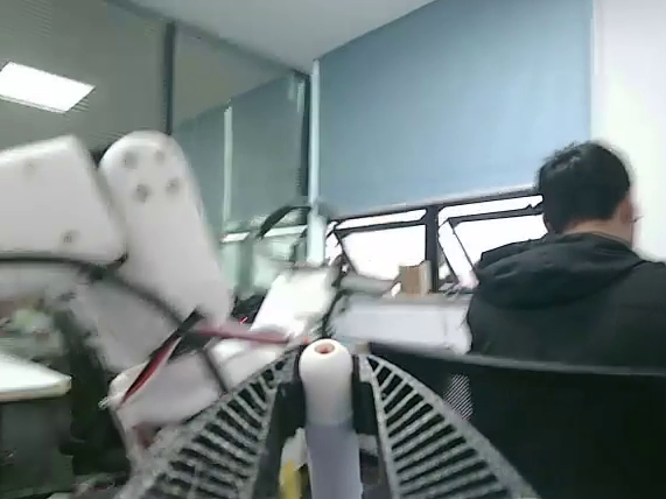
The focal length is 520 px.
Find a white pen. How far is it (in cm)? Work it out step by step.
Location: (328, 443)
Opposite edges: (307, 453), (358, 448)
Apparent size = √((358 - 307)² + (453 - 448)²) = 51 px
Real size ≈ 1.3 cm
Distance from the camera = focal length · real size / apparent size = 520 · 1.3 / 51 = 13.3 cm
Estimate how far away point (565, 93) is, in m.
2.219
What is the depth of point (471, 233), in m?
2.545
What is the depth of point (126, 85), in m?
2.962
